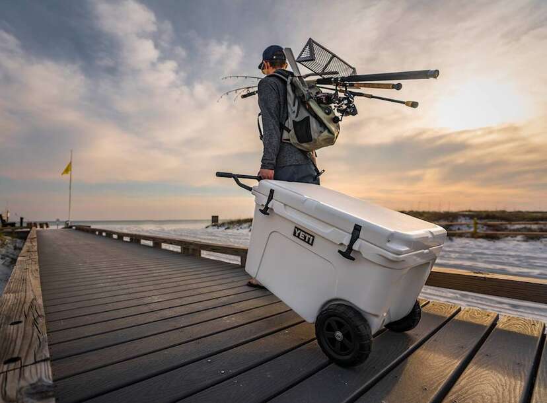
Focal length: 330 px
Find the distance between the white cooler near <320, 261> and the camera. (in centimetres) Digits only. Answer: 129
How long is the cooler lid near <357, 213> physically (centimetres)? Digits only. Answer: 72
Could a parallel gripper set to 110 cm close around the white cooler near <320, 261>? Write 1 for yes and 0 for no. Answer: 1
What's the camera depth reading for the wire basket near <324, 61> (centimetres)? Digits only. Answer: 186
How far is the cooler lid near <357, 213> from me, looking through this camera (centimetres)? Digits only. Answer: 122
